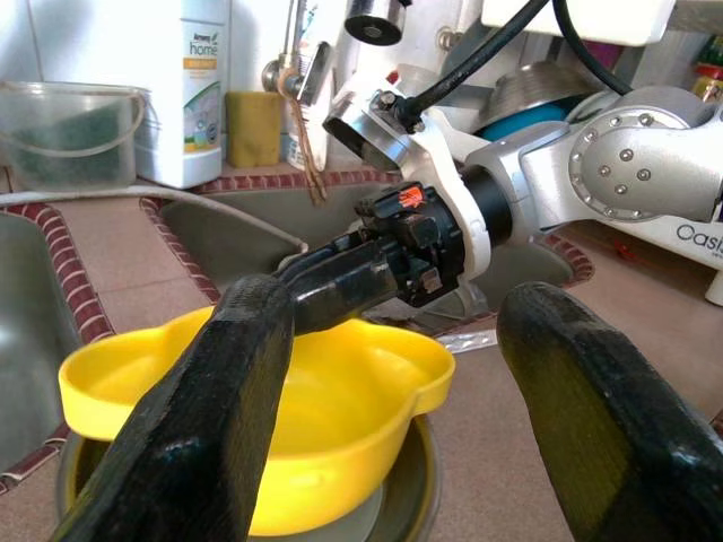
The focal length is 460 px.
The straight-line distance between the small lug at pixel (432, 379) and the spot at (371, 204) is 3.4 inches.
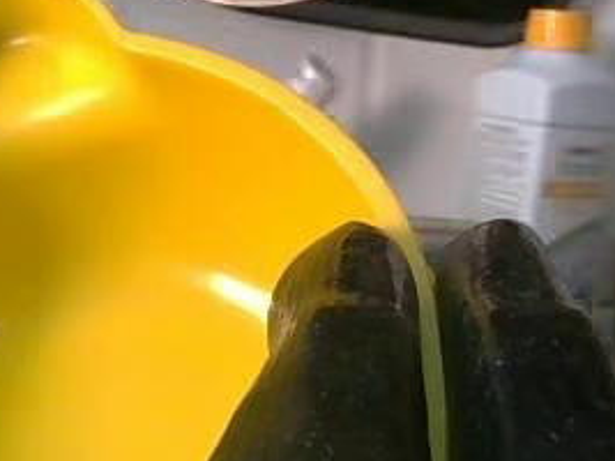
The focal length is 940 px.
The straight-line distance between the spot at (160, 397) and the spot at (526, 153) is 16.1 inches.
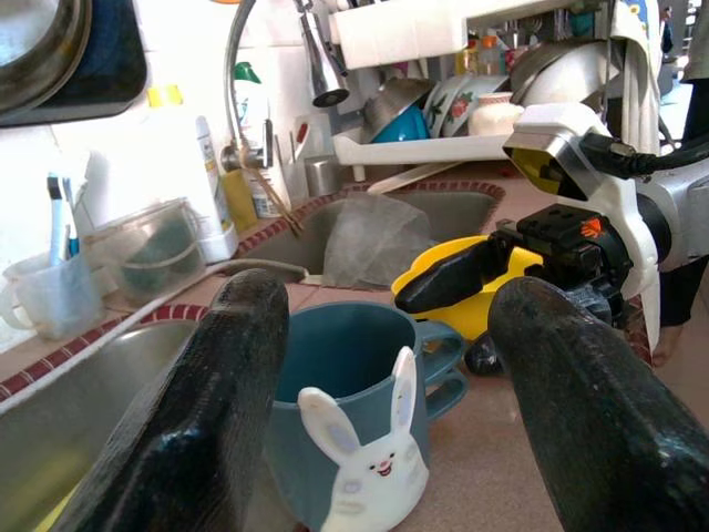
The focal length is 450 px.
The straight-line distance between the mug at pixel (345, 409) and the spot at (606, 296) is 5.6 inches.
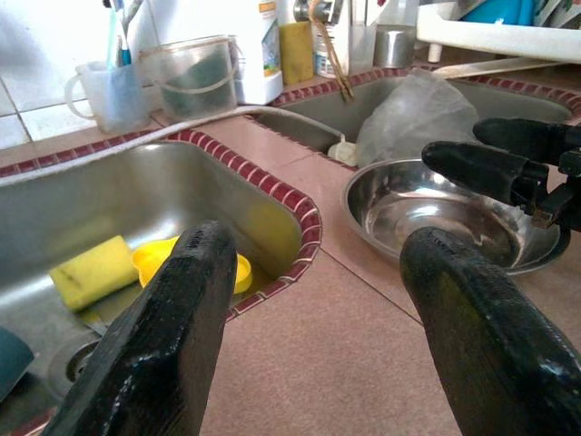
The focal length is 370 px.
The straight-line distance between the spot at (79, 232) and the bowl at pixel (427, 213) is 16.0 inches.
